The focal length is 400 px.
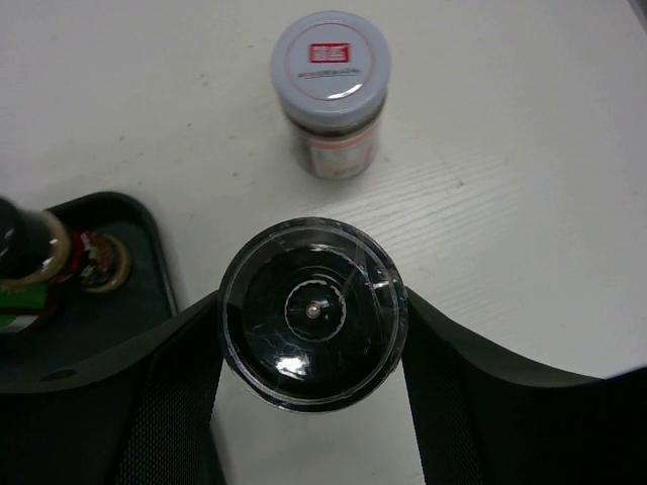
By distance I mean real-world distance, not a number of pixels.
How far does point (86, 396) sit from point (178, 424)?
0.135 ft

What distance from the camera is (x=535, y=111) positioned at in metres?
0.29

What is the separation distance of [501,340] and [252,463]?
0.18m

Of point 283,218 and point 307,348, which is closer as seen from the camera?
point 307,348

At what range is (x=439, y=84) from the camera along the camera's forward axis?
0.989 feet

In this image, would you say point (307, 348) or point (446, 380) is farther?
point (307, 348)

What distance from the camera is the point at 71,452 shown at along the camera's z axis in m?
0.06

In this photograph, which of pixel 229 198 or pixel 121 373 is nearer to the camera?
pixel 121 373

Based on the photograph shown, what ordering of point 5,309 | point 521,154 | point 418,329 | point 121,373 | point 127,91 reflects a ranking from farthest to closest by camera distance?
1. point 127,91
2. point 521,154
3. point 5,309
4. point 418,329
5. point 121,373

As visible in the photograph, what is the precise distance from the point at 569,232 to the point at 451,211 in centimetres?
8.4

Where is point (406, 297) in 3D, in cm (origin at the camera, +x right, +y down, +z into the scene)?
(2.6, 1.6, 12.6)

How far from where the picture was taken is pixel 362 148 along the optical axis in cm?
24.6

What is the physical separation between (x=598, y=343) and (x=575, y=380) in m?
0.25

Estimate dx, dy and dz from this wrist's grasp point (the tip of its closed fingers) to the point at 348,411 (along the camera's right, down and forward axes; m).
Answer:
(0.020, 0.090, 0.111)

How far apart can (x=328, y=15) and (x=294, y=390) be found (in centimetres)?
18.7

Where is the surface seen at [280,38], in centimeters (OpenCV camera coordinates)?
(-2.3, -10.8, 20.7)

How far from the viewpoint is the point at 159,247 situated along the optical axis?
262mm

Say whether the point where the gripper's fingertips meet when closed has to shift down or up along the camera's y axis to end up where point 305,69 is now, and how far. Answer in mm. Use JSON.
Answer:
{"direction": "up", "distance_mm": 110}

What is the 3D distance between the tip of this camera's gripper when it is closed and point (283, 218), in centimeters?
14.5

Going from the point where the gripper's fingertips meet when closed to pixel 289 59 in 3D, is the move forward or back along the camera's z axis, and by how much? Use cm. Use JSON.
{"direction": "forward", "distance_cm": 5.5}

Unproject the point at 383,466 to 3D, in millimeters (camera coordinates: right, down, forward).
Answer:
(37, 142, 253)

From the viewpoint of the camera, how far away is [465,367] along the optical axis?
7.7 cm

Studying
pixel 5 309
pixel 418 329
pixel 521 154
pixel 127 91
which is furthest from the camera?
pixel 127 91

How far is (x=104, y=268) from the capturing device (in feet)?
0.83

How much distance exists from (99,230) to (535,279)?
312mm

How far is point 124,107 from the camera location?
1.012 feet

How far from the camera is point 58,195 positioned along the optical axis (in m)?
0.30
